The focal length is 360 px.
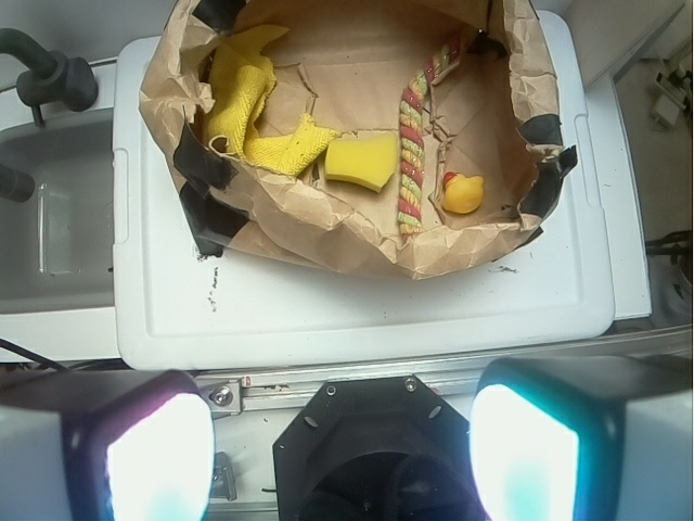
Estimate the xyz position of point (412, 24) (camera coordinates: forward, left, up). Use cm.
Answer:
(31.3, -7.5, 21.9)

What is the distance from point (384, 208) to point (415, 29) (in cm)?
16.9

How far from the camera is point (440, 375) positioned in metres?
0.32

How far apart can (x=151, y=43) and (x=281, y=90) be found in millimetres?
148

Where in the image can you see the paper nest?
(358, 245)

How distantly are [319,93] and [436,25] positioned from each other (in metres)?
0.12

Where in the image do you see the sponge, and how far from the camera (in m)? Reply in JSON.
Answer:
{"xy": [362, 159], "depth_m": 0.302}

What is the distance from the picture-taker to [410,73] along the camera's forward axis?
323 millimetres

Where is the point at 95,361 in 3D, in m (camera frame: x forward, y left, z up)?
(0.341, 0.231, -0.095)

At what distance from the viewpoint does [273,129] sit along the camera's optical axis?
319 mm

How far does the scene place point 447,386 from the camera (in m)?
0.32

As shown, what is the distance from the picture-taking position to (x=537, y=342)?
1.052 ft

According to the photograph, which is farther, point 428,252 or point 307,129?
point 307,129

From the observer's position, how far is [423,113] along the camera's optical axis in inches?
12.46

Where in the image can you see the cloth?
(252, 103)

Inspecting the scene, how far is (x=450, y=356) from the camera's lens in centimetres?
32.2

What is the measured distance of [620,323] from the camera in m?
0.33

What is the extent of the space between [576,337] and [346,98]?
30.7 cm

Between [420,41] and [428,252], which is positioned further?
[420,41]
